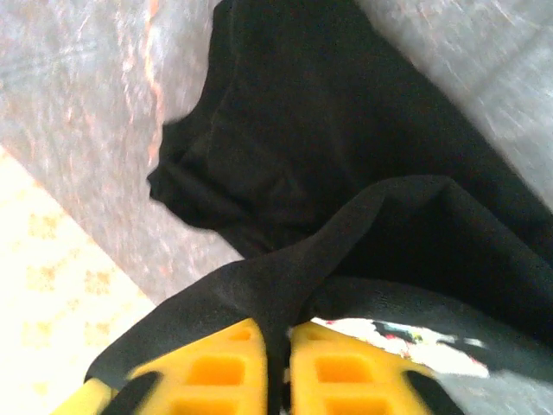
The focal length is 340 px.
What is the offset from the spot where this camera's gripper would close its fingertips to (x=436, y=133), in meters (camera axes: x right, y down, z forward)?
(0.076, -0.070, 0.071)

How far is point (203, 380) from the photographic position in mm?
69

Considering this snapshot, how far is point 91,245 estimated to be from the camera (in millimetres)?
656

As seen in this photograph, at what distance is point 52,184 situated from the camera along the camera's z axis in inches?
21.47

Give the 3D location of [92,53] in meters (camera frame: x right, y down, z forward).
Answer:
(-0.159, -0.128, 0.282)

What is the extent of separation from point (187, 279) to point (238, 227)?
24.3 cm

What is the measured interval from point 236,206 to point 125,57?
145 millimetres

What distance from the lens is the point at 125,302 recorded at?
0.666 m

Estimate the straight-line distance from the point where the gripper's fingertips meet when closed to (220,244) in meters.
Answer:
0.274

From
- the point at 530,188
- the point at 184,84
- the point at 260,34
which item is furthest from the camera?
the point at 184,84

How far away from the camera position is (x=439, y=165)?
171 mm

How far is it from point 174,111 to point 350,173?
0.154m

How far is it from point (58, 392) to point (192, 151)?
55.7 cm

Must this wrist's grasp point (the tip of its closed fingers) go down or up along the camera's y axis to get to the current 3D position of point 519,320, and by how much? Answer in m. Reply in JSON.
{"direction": "down", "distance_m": 0.023}

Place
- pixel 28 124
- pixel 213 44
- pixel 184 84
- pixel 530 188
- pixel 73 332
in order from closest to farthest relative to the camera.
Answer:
pixel 530 188 → pixel 213 44 → pixel 184 84 → pixel 28 124 → pixel 73 332

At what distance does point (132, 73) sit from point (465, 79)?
0.240 meters

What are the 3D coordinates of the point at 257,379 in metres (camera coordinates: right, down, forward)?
(-0.004, 0.032, 0.061)

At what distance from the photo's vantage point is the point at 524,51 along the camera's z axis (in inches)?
5.23

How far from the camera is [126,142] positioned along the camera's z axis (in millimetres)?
338

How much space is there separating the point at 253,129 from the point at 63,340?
0.593 meters

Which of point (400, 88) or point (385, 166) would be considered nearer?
point (400, 88)

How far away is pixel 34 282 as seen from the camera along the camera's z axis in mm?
587

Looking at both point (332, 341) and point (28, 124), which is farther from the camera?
point (28, 124)

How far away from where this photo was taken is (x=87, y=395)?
0.216 meters

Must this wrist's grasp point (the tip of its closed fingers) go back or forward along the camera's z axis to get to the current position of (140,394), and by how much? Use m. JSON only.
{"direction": "back", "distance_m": 0.037}

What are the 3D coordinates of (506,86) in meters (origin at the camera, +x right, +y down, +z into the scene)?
(0.097, -0.050, 0.143)
